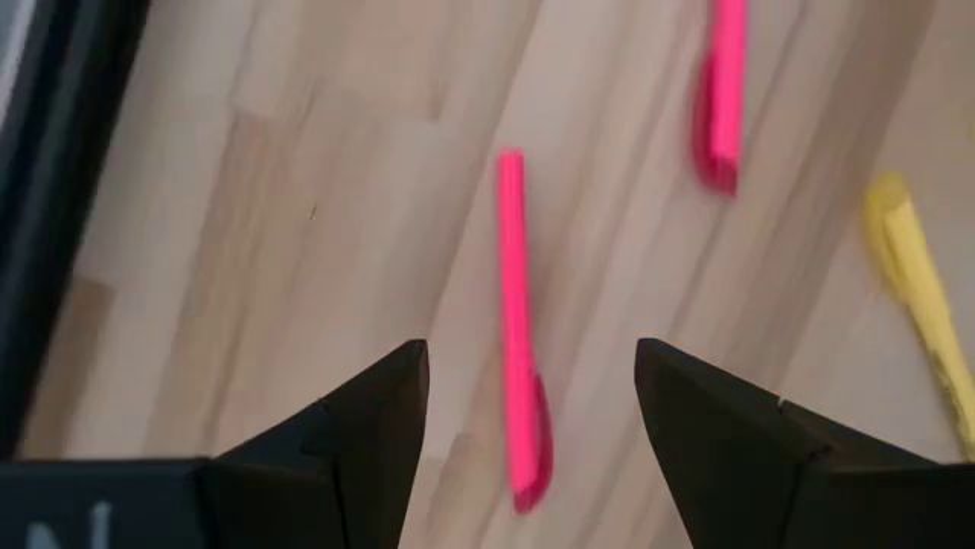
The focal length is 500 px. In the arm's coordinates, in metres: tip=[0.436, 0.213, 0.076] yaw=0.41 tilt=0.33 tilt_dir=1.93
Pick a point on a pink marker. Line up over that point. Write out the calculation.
Pink marker: at (526, 406)
Where the gripper would land: (516, 326)
Offset right in the picture: about 0.004 m
Offset up in the picture: about -0.030 m
Picture right, in the arm's axes = (cos(yaw), sin(yaw)) = (cos(0.41), sin(0.41)) = (0.917, 0.399)
Picture up, in the arm's axes = (-sin(yaw), cos(yaw)) = (-0.399, 0.917)
Move = offset right * picture right + offset up * picture up = 0.004 * (0.917, 0.399) + (-0.030) * (-0.399, 0.917) = (0.016, -0.026) m
Goal = tip + move = (0.436, 0.213) + (0.016, -0.026) = (0.452, 0.187) m
Distance to move = sqrt(0.016^2 + (-0.026)^2) = 0.031 m
Lined up already (within 0.02 m)? 0.031 >= 0.02, so no
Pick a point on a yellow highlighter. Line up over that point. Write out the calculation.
Yellow highlighter: at (895, 235)
Where the gripper would land: (516, 326)
Offset right in the picture: about 0.147 m
Offset up in the picture: about 0.034 m
Picture right, in the arm's axes = (cos(yaw), sin(yaw)) = (cos(0.41), sin(0.41)) = (0.917, 0.399)
Picture up, in the arm's axes = (-sin(yaw), cos(yaw)) = (-0.399, 0.917)
Move = offset right * picture right + offset up * picture up = 0.147 * (0.917, 0.399) + 0.034 * (-0.399, 0.917) = (0.121, 0.090) m
Goal = tip + move = (0.436, 0.213) + (0.121, 0.090) = (0.557, 0.303) m
Distance to move = sqrt(0.121^2 + 0.090^2) = 0.151 m
Lined up already (within 0.02 m)? 0.151 >= 0.02, so no
